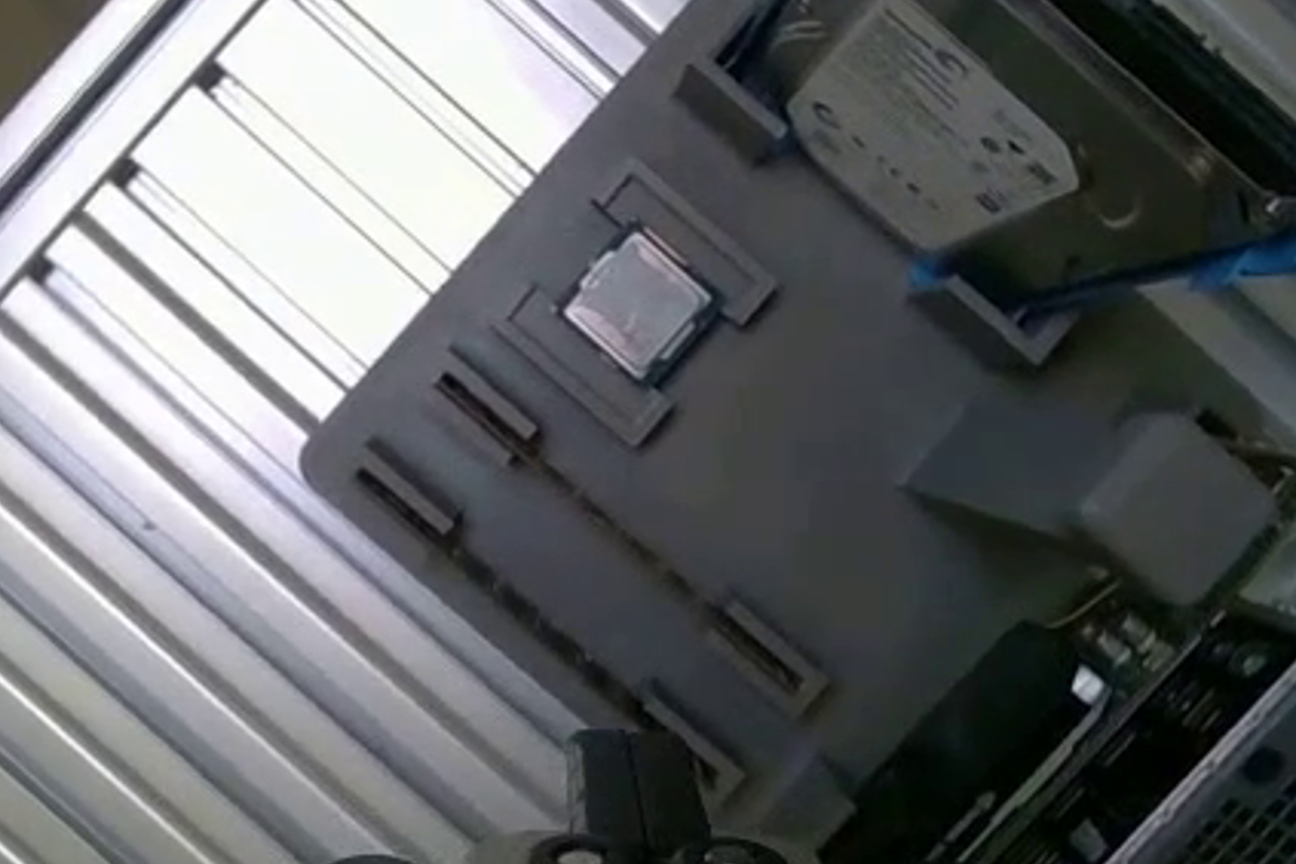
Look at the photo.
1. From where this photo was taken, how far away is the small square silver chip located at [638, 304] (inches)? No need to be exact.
Approximately 14 inches.
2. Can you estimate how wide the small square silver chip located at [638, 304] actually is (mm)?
Looks like 35 millimeters.
